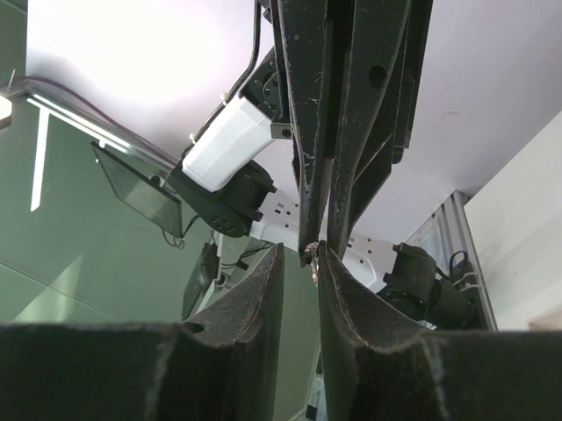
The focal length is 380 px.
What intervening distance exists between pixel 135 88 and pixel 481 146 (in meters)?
0.708

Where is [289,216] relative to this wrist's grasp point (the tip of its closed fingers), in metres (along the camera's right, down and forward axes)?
(0.004, -0.009, 0.364)

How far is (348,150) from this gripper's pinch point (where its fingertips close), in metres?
0.047

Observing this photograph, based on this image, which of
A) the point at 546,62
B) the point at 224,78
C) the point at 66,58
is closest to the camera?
the point at 546,62

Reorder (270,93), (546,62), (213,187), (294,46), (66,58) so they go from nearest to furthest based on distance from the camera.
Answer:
1. (294,46)
2. (270,93)
3. (213,187)
4. (546,62)
5. (66,58)

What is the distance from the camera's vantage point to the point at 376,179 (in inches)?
7.70

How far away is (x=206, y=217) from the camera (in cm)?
50.9

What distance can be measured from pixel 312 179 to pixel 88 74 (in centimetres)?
82.6

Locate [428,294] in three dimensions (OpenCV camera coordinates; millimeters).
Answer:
(199, 113, 499)

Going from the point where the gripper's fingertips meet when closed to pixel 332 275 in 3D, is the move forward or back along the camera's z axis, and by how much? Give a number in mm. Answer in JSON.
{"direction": "back", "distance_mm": 43}

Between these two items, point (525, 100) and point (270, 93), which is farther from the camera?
point (525, 100)

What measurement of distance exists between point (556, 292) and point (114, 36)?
842 millimetres

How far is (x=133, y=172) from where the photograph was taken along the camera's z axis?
757 millimetres

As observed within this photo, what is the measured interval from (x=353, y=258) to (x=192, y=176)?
231 millimetres

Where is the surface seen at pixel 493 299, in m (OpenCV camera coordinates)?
(0.297, 0.124, 0.507)

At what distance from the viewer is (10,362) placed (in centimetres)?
3.2

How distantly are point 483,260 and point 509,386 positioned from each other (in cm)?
62.4

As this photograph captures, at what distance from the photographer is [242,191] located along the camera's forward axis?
0.505 meters

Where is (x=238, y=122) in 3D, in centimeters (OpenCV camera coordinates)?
(-3.9, -8.2, 35.6)

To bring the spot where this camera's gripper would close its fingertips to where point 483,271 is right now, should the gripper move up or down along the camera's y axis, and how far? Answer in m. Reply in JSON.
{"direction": "down", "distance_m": 0.076}

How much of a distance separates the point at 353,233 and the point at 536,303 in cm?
23.8

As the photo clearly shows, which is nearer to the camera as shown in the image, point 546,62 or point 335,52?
point 335,52

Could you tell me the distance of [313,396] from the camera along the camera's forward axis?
2.946 ft

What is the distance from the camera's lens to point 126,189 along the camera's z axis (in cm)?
89.2

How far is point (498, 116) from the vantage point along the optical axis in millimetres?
663

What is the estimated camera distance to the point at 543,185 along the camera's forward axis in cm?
52.5

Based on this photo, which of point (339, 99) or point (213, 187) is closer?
point (339, 99)
